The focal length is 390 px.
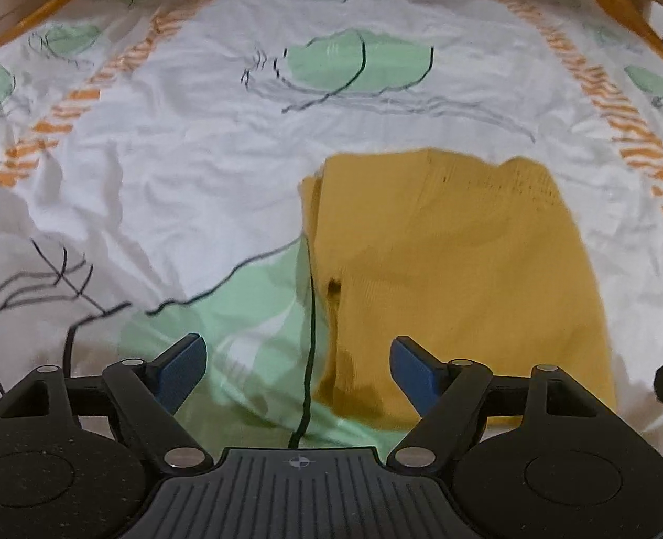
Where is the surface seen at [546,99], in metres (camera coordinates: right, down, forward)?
(0.309, -0.233, 0.454)

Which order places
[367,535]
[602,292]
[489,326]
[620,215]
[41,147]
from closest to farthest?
[367,535], [489,326], [602,292], [620,215], [41,147]

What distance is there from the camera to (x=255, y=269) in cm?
28.0

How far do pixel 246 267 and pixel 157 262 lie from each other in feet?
0.242

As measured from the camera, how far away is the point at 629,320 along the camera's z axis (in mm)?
236

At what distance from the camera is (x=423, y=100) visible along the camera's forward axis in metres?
0.436

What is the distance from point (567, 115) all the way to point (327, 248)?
41.7cm

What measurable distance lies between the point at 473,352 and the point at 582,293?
10.0 centimetres

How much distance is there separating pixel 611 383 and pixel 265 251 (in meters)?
0.261

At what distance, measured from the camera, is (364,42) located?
1.879 ft

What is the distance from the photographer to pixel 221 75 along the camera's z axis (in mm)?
494

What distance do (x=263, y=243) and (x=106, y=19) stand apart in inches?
31.55

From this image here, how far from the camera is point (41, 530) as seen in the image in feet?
0.114

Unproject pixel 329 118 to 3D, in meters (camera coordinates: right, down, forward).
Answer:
(0.000, -0.167, 0.412)

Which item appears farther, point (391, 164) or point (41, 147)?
point (41, 147)

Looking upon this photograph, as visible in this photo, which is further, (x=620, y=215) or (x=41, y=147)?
(x=41, y=147)

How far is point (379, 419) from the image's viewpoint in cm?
18.9

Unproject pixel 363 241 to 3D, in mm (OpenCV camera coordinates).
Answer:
(22, -19, 262)

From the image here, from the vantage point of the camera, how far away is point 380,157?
0.325m

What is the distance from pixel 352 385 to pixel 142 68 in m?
0.613

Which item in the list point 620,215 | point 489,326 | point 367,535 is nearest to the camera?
point 367,535

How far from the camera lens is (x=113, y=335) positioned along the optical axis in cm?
18.2

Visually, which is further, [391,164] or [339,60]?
[339,60]
